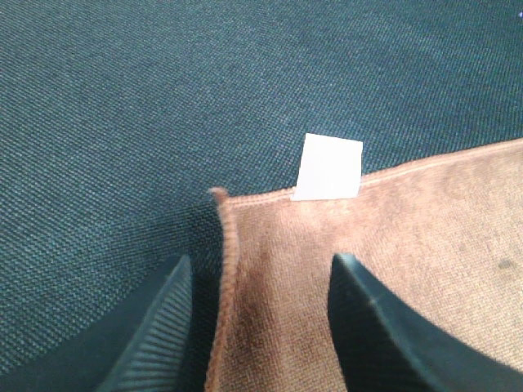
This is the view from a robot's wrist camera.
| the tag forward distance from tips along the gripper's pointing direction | 2.9 inches |
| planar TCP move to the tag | right by 1.3 inches, then up by 0.4 inches |
